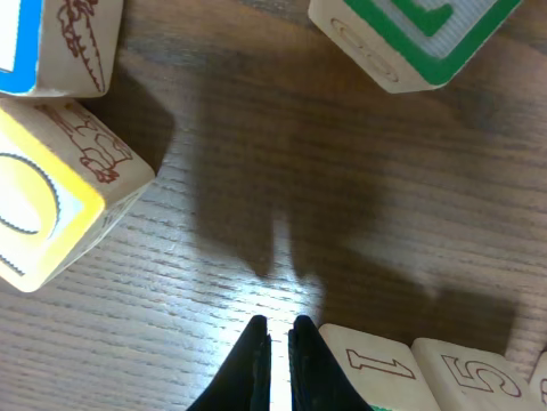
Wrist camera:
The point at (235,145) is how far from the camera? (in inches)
3.9

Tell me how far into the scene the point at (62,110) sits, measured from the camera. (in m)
0.086

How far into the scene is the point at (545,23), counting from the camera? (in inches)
3.5

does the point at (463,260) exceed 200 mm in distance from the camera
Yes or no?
No

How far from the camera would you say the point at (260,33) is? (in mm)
92

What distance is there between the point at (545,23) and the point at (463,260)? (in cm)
6.4

